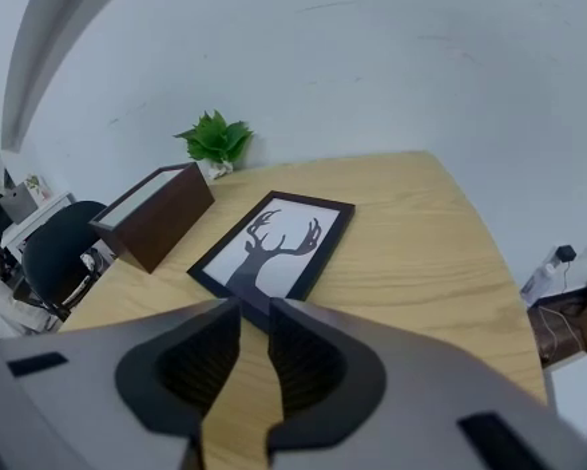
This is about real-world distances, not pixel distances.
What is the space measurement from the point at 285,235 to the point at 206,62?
0.43m

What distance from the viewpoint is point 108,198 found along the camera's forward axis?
31.34 inches

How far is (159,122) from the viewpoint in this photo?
1.475ft

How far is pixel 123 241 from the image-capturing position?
231 mm

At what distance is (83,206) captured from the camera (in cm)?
52.2

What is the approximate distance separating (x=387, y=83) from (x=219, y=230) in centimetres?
42.4

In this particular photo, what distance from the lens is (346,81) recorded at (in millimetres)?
329

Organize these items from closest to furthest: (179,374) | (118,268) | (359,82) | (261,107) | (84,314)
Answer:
(179,374) < (84,314) < (118,268) < (359,82) < (261,107)

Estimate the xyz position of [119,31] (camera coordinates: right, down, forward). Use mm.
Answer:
(-458, -553, 247)

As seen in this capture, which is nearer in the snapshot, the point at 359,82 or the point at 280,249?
the point at 280,249

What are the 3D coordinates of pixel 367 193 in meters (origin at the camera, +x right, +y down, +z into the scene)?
(0.124, -0.066, 0.330)

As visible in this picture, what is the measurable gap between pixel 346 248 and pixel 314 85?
1.071ft

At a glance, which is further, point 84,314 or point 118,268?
point 118,268

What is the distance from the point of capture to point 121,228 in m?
0.22

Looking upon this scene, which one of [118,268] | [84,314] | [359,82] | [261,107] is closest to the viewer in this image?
[84,314]

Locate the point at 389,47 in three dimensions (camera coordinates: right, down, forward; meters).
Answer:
(0.198, -0.329, 0.269)

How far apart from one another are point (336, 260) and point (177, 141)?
0.55 metres

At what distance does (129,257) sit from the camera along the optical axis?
268 mm

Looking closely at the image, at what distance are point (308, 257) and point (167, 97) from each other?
544 millimetres

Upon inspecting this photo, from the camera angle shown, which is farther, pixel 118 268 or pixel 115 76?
pixel 115 76

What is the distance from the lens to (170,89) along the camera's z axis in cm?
37.5

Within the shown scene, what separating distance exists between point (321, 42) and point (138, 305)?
21.75 inches

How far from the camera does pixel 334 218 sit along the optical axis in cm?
28.7
